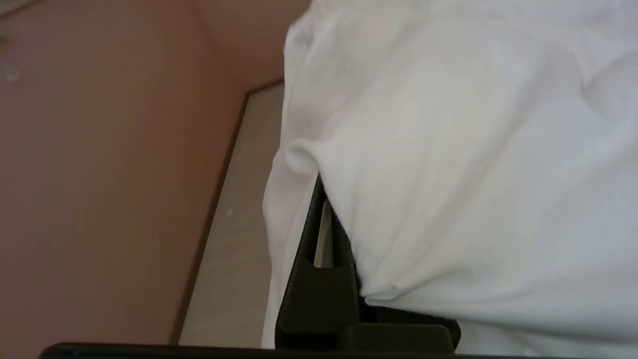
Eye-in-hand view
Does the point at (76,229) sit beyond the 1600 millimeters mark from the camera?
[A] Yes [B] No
B
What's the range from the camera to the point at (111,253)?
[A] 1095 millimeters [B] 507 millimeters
A
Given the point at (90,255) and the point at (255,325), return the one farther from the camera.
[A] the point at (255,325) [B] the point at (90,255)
A
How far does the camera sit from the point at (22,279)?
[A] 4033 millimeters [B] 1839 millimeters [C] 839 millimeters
C
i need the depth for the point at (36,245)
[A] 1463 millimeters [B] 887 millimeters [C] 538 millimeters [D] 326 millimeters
B
